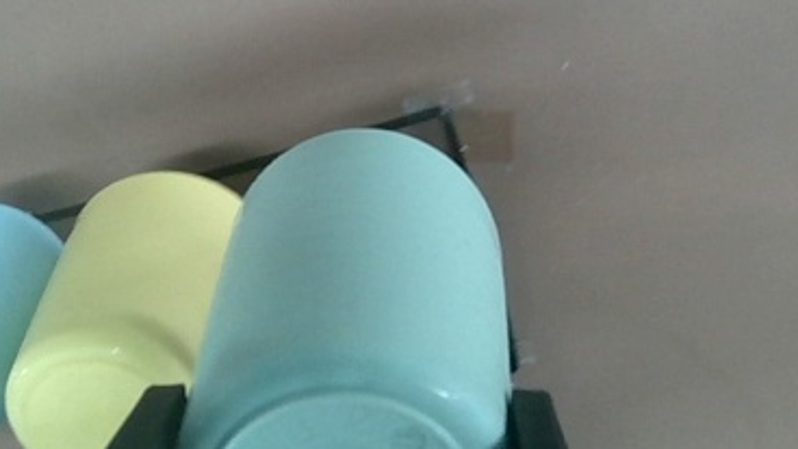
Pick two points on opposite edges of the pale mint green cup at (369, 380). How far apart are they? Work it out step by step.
Physical span ≈ 5.3 cm
Endpoints: (195, 377), (507, 383)
Span in the image = sqrt((507 - 195)^2 + (383 - 377)^2) = 312 px
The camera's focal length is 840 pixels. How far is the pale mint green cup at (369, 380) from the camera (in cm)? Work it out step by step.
Depth = focal length * physical span / span in the image = 840 * 5.3 / 312 = 14.3 cm
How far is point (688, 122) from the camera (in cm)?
37.2
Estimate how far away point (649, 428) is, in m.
0.413
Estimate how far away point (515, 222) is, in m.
0.386
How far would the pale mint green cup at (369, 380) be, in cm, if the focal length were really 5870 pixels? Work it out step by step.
Depth = focal length * physical span / span in the image = 5870 * 5.3 / 312 = 99.7 cm
